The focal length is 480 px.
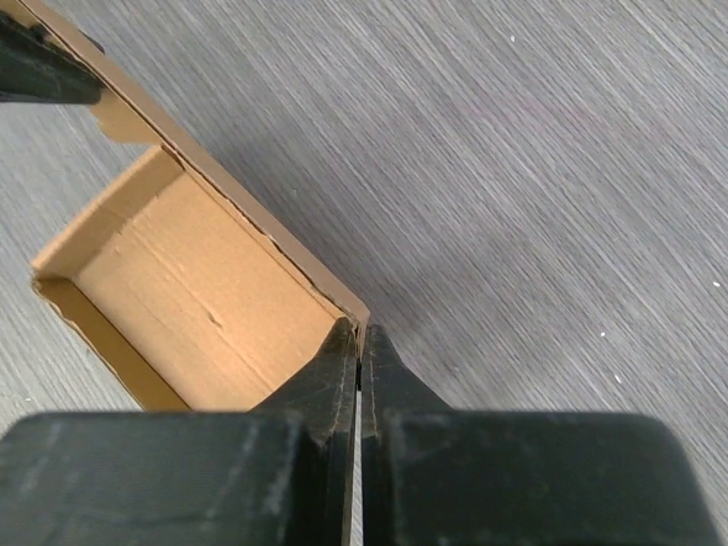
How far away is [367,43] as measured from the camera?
0.248m

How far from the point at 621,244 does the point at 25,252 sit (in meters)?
0.305

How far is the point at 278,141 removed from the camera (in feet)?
0.814

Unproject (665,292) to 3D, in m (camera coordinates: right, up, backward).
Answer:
(0.142, -0.009, -0.223)

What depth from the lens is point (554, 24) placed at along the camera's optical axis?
0.239 meters

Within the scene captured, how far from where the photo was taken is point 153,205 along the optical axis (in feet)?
0.787

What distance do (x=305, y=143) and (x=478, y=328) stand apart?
0.126 metres

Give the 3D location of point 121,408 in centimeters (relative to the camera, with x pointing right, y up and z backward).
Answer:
(-12.3, -6.9, -24.5)

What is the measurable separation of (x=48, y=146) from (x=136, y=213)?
73 mm

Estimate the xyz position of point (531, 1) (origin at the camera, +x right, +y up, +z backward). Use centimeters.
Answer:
(8.4, 13.7, -24.1)

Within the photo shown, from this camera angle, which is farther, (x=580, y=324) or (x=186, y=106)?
(x=186, y=106)

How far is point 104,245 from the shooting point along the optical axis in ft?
0.788

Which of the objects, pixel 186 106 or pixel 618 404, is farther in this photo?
pixel 186 106

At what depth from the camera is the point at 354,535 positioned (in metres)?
0.115

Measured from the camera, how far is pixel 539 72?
23.8 centimetres

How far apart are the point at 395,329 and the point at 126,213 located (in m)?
0.143

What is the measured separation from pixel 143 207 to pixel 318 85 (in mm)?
108

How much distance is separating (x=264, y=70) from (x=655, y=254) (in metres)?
0.215

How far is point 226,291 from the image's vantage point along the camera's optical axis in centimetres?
23.7

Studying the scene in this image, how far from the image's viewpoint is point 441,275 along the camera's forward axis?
23.5cm

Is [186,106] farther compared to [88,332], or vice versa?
[186,106]
